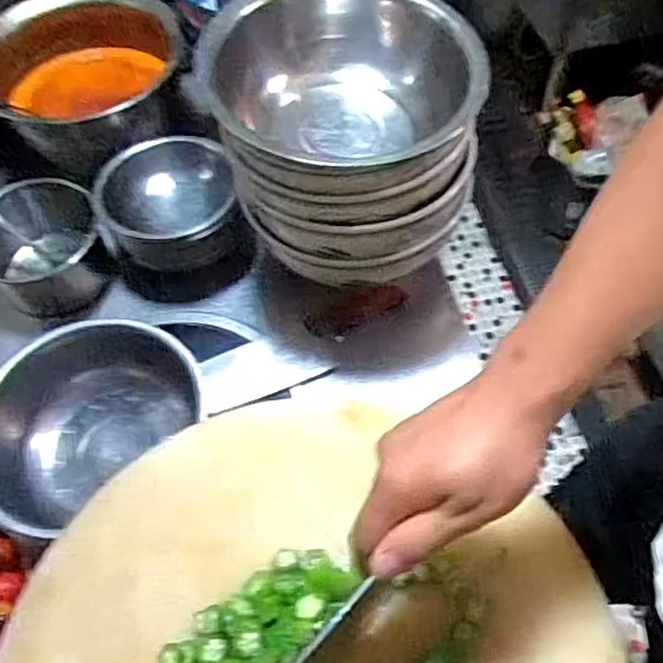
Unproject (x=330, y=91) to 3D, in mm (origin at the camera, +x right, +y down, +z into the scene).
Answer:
(0, -270, 745)

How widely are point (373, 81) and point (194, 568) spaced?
20.88 inches

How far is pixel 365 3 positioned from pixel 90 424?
1.793 ft

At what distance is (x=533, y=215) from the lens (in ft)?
6.541

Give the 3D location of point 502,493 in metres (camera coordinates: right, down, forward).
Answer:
(0.095, 0.090, 0.357)

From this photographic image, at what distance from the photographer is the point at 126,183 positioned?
82.9cm

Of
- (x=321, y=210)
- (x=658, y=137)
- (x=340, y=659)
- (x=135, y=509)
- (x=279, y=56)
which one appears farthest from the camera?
(x=279, y=56)

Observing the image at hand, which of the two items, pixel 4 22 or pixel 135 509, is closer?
pixel 135 509

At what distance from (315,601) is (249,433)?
0.162 metres

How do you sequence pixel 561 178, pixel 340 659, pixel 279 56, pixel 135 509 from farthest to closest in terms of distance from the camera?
pixel 561 178 → pixel 279 56 → pixel 135 509 → pixel 340 659

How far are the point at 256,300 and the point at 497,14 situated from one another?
1.719 meters

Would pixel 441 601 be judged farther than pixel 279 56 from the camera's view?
No

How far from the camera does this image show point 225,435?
1.900ft

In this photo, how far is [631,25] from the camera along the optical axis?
5.448ft

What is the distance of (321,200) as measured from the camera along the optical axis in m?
0.614

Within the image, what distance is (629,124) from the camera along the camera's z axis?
1.739 meters

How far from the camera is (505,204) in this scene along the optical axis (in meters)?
2.001

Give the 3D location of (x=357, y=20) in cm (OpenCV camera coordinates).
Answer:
(2.8, -33.6, 71.6)

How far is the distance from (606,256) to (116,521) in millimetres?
421

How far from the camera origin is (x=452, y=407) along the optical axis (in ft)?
1.264

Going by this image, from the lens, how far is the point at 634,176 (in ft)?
1.165

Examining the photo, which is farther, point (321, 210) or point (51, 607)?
point (321, 210)
